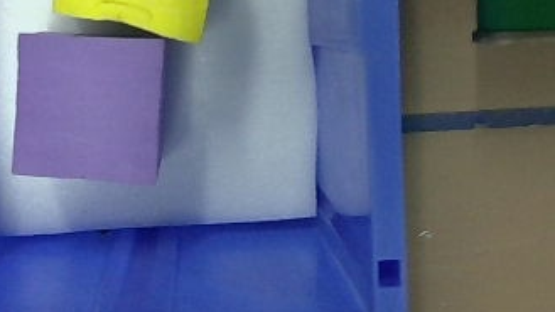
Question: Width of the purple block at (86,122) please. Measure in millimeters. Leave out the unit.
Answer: 58

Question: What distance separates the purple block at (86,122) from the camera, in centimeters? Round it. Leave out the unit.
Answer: 31

